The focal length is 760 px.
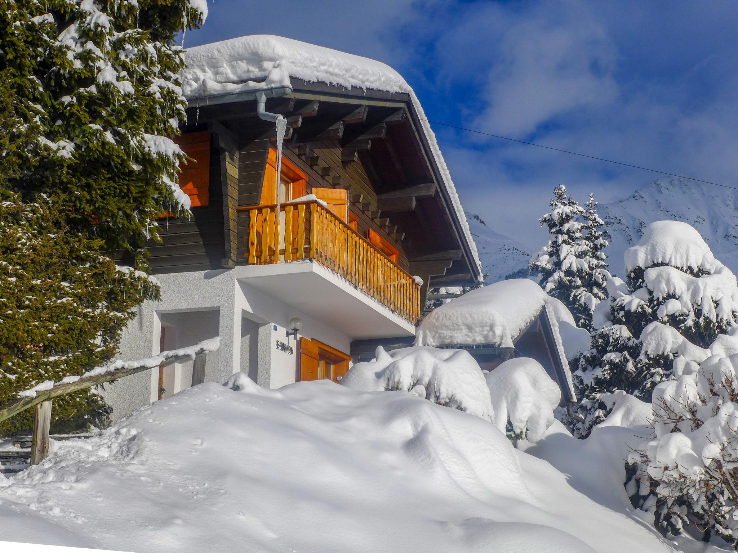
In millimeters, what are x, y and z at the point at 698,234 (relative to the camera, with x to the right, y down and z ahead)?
(6875, -883, 15883)

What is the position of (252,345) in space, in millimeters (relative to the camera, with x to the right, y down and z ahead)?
(-1696, 1009, 11078)

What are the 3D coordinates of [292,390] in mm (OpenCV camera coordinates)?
(-657, 982, 6535)

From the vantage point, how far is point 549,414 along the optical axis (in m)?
8.63

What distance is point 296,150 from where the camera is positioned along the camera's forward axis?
11570mm

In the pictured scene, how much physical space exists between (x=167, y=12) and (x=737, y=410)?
23.2 feet

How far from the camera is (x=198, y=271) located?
10.2 m

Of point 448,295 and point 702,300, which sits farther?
point 448,295

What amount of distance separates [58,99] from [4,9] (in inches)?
37.7

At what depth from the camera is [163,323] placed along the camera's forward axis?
11.1 m

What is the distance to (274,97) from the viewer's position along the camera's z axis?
9.06 m

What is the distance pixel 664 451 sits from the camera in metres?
6.66

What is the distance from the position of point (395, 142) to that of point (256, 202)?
4.12 m

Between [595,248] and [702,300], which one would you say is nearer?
[702,300]

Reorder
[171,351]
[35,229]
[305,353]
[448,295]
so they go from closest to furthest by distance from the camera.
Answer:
[171,351]
[35,229]
[305,353]
[448,295]

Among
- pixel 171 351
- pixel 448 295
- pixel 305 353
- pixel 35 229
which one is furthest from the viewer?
pixel 448 295

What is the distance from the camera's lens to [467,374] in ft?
26.6

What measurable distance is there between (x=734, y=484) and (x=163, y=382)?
295 inches

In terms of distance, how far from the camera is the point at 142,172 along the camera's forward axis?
8.02m

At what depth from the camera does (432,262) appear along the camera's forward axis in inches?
629

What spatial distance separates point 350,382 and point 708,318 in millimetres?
9874

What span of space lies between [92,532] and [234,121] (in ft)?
24.3

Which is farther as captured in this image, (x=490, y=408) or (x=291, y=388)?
(x=490, y=408)
